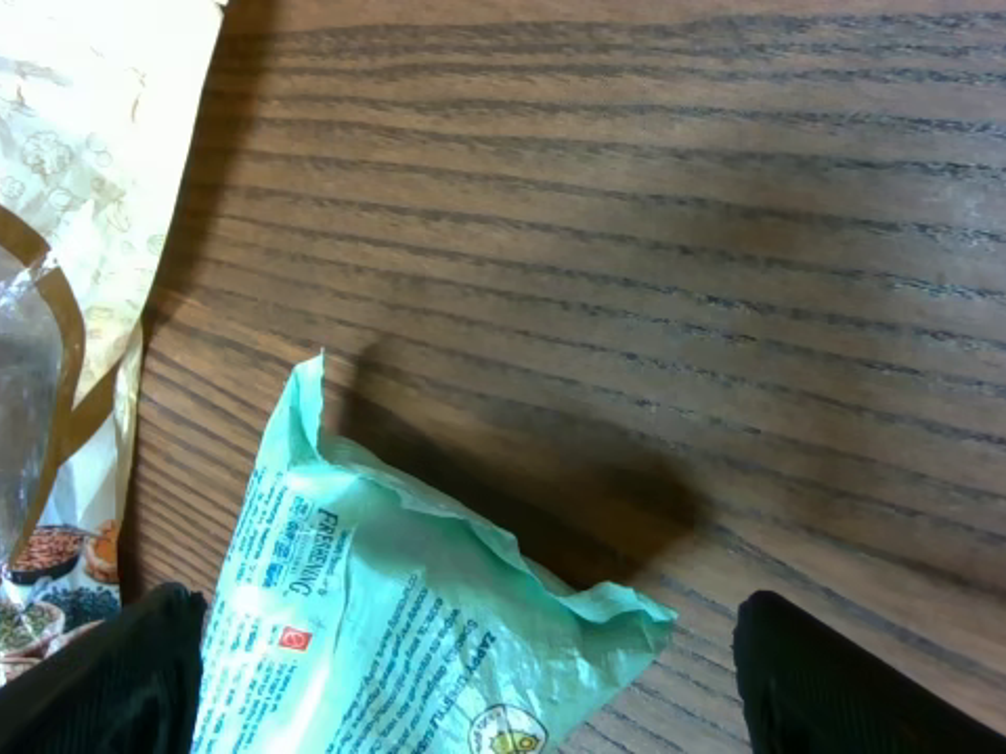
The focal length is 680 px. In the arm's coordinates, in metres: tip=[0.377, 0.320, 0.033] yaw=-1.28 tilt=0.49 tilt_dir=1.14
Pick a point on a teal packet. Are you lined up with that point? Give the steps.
Teal packet: pixel (401, 641)
Spot straight below the gripper: (514, 589)
Error right in the image ≈ -0.019 m
Error up in the image ≈ -0.012 m
Image right, in the arm's axes = (cos(yaw), sin(yaw)) = (cos(-1.28), sin(-1.28)) = (0.287, -0.958)
Image up, in the arm's axes = (-sin(yaw), cos(yaw)) = (0.958, 0.287)
Move = error right × image right + error up × image up = -0.019 × (0.287, -0.958) + (-0.012) × (0.958, 0.287) = (-0.017, 0.015) m
New position = tip + move = (0.377, 0.320) + (-0.017, 0.015) = (0.360, 0.335) m
Length of the move = √((-0.017)² + 0.015²) = 0.023 m
Lined up (within 0.02 m)? 0.023 ≥ 0.02, so no
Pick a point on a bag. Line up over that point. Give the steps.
Bag: pixel (11, 114)
Spot straight below the gripper: (514, 589)
Error right in the image ≈ -0.098 m
Error up in the image ≈ 0.078 m
Image right, in the arm's axes = (cos(yaw), sin(yaw)) = (cos(-1.28), sin(-1.28)) = (0.287, -0.958)
Image up, in the arm's axes = (-sin(yaw), cos(yaw)) = (0.958, 0.287)
Move = error right × image right + error up × image up = -0.098 × (0.287, -0.958) + 0.078 × (0.958, 0.287) = (0.047, 0.116) m
New position = tip + move = (0.377, 0.320) + (0.047, 0.116) = (0.424, 0.436) m
Length of the move = √(0.047² + 0.116²) = 0.125 m
Already lined up (within 0.02 m)? 0.125 ≥ 0.02, so no
